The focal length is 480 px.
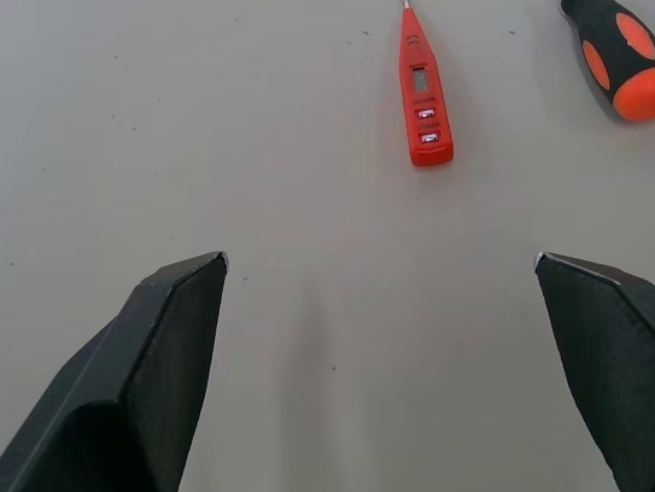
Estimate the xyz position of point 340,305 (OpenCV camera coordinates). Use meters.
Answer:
(0.005, 0.022, 0.171)

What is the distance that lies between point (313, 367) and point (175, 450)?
92mm

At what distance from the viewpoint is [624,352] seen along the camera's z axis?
0.230ft

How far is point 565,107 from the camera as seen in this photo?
0.191 meters

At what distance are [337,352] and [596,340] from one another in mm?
97

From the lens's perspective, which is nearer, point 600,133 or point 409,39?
point 600,133

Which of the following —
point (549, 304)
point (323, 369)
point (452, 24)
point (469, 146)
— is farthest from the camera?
point (452, 24)

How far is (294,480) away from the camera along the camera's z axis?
0.479 ft

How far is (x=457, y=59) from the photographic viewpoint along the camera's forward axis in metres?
0.215

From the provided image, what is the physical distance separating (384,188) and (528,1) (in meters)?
0.125

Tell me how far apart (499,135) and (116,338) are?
0.556 feet

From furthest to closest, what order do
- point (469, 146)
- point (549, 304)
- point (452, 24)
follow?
1. point (452, 24)
2. point (469, 146)
3. point (549, 304)

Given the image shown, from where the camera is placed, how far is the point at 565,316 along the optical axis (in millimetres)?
90

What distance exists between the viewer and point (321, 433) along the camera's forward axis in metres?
0.151

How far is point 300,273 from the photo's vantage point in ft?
0.591

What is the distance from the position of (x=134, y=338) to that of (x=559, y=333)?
7.7 centimetres

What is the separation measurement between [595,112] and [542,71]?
31 mm

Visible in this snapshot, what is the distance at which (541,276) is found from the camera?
0.330 ft

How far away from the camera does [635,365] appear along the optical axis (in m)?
0.068

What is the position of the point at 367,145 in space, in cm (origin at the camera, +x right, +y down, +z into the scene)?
(1.7, -4.3, 20.3)

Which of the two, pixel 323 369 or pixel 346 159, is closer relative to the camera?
pixel 323 369

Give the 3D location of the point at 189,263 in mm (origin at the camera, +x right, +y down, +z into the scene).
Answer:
(-27, 3, 94)
